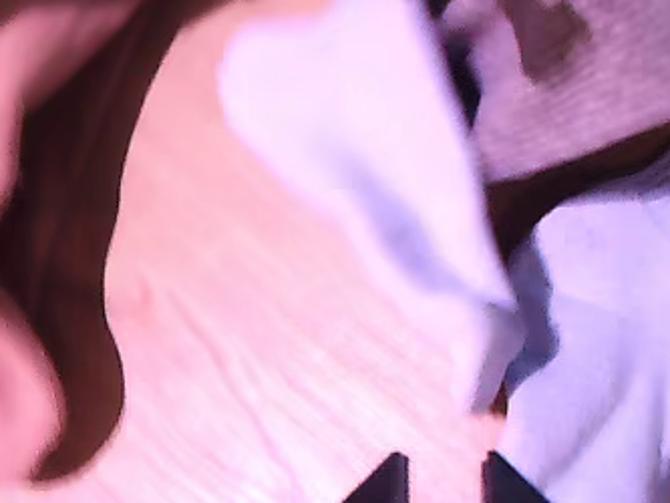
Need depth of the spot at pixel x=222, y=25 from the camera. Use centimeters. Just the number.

33.2

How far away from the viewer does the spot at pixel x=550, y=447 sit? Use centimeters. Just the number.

23.1

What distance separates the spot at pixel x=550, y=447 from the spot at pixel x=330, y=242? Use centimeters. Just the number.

10.4

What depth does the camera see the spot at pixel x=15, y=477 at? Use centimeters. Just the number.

28.7

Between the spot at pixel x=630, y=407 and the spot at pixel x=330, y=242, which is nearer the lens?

spot at pixel x=630, y=407

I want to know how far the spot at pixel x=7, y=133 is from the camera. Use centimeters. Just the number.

28.9

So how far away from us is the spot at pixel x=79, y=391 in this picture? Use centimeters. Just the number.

30.7

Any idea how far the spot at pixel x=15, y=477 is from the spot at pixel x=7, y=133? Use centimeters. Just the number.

10.4

